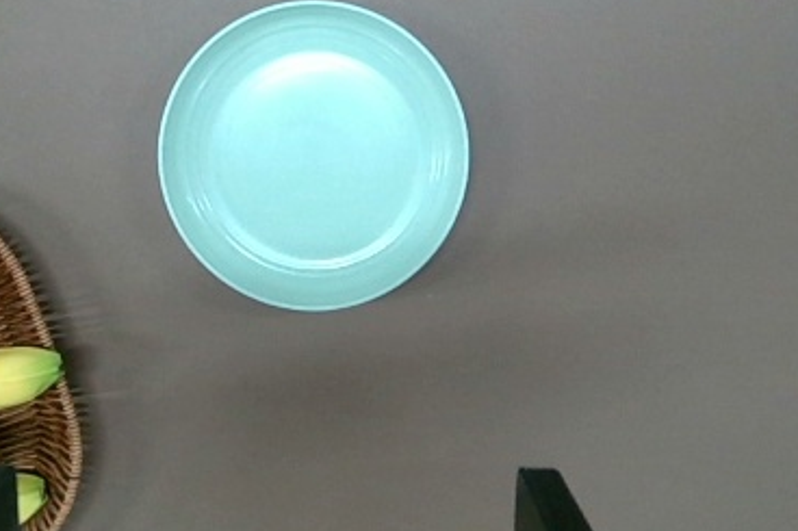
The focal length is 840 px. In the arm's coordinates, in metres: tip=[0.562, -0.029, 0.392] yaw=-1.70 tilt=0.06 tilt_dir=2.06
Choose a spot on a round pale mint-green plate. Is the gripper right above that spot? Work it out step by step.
Round pale mint-green plate: pixel (313, 154)
Going straight down, the gripper lands at: (336, 190)
Gap right in the image ≈ -0.014 m
Gap up in the image ≈ 0.023 m
Image right, in the arm's axes = (cos(yaw), sin(yaw)) = (cos(-1.70), sin(-1.70)) = (-0.129, -0.992)
Image up, in the arm's axes = (-sin(yaw), cos(yaw)) = (0.992, -0.129)
Move = gap right × image right + gap up × image up = -0.014 × (-0.129, -0.992) + 0.023 × (0.992, -0.129) = (0.025, 0.011) m
Target = tip + move = (0.562, -0.029) + (0.025, 0.011) = (0.587, -0.018) m
Distance to move = √(0.025² + 0.011²) = 0.027 m
Lined up (within 0.02 m)? 0.027 ≥ 0.02, so no
